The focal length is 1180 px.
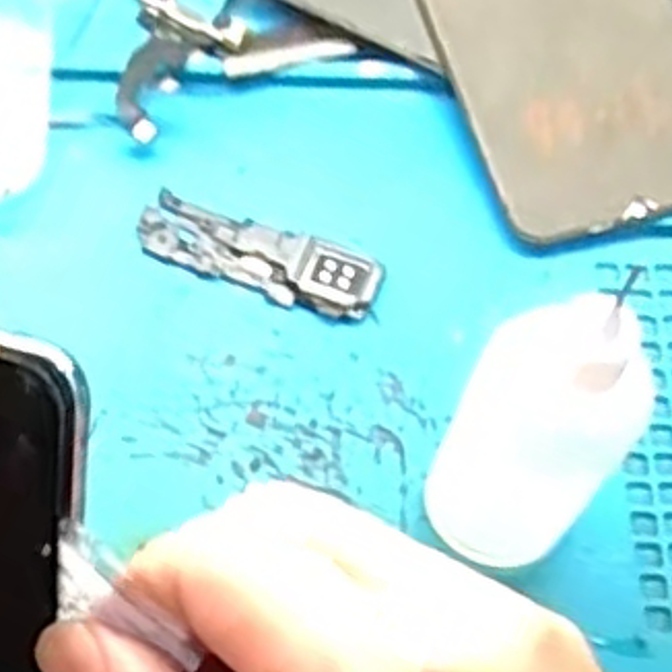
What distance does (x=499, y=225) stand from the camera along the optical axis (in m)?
0.33

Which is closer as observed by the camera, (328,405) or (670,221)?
(328,405)

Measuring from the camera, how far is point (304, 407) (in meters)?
0.29

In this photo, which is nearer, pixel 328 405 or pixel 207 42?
pixel 328 405

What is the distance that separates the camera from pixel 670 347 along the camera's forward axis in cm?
31.7

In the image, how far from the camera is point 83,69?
0.33 meters

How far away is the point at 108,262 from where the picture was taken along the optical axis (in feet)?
1.01

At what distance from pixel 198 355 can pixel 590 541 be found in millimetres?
106

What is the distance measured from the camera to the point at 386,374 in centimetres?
30.2

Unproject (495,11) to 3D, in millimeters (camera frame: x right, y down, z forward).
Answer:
(43, -88, 348)

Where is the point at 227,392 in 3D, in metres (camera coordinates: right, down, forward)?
(-0.027, 0.014, 0.294)

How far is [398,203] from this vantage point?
32.6 centimetres

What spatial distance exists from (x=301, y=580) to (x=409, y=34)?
0.20 metres

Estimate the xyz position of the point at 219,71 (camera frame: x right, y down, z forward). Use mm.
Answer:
(-33, -73, 340)

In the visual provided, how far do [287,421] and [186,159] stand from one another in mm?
83

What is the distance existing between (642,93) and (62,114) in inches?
6.22

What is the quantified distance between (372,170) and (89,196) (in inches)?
3.01

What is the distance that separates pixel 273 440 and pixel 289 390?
1.4cm

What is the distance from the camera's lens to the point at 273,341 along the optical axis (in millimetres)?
303

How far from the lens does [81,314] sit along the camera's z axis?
0.30 meters
